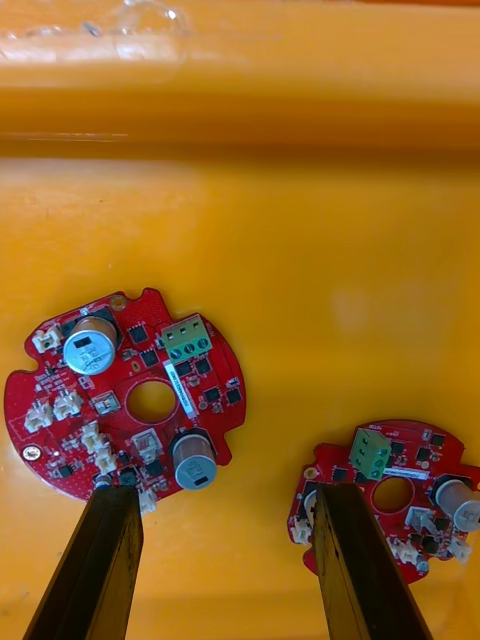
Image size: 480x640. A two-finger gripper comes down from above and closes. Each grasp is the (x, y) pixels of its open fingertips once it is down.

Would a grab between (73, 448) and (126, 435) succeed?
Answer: Yes

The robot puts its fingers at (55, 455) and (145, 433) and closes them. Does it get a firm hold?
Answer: Yes

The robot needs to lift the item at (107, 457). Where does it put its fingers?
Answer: [[66, 458], [136, 431]]

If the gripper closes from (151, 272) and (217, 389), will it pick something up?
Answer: Yes

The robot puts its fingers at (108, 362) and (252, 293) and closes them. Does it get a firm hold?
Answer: No

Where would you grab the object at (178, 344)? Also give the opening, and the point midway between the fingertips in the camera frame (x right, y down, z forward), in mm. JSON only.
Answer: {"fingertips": [[167, 299], [202, 369]], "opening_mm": 31, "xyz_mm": [-17, 9, 146]}

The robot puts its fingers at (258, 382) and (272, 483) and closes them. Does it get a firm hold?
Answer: No

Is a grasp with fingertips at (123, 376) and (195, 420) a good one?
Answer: No

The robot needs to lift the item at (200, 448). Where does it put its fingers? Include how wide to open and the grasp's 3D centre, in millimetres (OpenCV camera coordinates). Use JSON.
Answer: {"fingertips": [[147, 464], [237, 442]], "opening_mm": 38, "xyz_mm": [-15, 59, 161]}

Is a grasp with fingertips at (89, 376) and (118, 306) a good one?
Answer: Yes

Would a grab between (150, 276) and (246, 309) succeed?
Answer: No

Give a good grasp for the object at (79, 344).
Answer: [[38, 323], [145, 352]]

